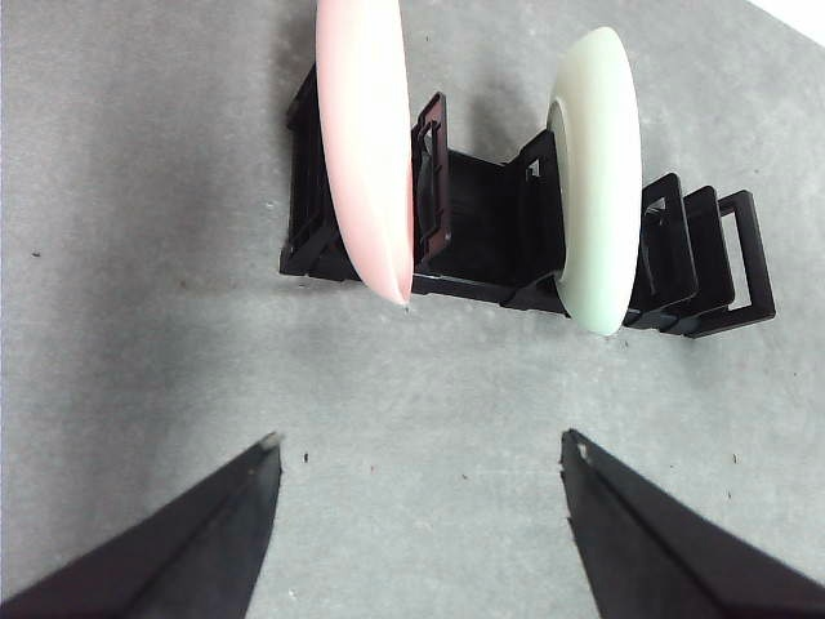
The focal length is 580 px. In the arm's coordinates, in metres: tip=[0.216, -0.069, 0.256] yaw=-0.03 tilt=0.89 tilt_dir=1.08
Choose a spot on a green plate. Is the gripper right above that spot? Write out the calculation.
Green plate: pixel (596, 176)
Where the gripper would land: (216, 523)
Error right in the image ≈ 0.150 m
Error up in the image ≈ 0.173 m
Image right, in the arm's axes = (cos(yaw), sin(yaw)) = (cos(-0.03), sin(-0.03)) = (1.000, -0.030)
Image up, in the arm's axes = (-sin(yaw), cos(yaw)) = (0.030, 1.000)
Move = error right × image right + error up × image up = 0.150 × (1.000, -0.030) + 0.173 × (0.030, 1.000) = (0.155, 0.168) m
Target = tip + move = (0.216, -0.069) + (0.155, 0.168) = (0.371, 0.099) m
Distance to move = √(0.155² + 0.168²) = 0.229 m
Lined up (within 0.02 m)? 0.229 ≥ 0.02, so no
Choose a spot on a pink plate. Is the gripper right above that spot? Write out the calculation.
Pink plate: pixel (369, 141)
Where the gripper would land: (216, 523)
Error right in the image ≈ 0.017 m
Error up in the image ≈ 0.145 m
Image right, in the arm's axes = (cos(yaw), sin(yaw)) = (cos(-0.03), sin(-0.03)) = (1.000, -0.030)
Image up, in the arm's axes = (-sin(yaw), cos(yaw)) = (0.030, 1.000)
Move = error right × image right + error up × image up = 0.017 × (1.000, -0.030) + 0.145 × (0.030, 1.000) = (0.021, 0.144) m
Target = tip + move = (0.216, -0.069) + (0.021, 0.144) = (0.237, 0.075) m
Distance to move = √(0.021² + 0.144²) = 0.146 m
Lined up (within 0.02 m)? 0.146 ≥ 0.02, so no
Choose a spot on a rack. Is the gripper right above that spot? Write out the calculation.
Rack: pixel (517, 244)
Where the gripper would land: (216, 523)
Error right in the image ≈ 0.191 m
Error up in the image ≈ 0.204 m
Image right, in the arm's axes = (cos(yaw), sin(yaw)) = (cos(-0.03), sin(-0.03)) = (1.000, -0.030)
Image up, in the arm's axes = (-sin(yaw), cos(yaw)) = (0.030, 1.000)
Move = error right × image right + error up × image up = 0.191 × (1.000, -0.030) + 0.204 × (0.030, 1.000) = (0.197, 0.198) m
Target = tip + move = (0.216, -0.069) + (0.197, 0.198) = (0.413, 0.129) m
Distance to move = √(0.197² + 0.198²) = 0.279 m
Lined up (within 0.02 m)? 0.279 ≥ 0.02, so no
